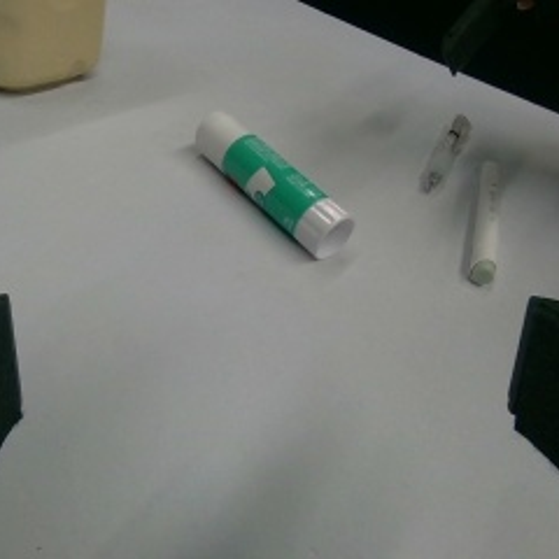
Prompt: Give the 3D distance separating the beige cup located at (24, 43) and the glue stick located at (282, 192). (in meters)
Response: 0.158

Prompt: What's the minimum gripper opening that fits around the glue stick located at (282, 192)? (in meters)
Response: 0.023

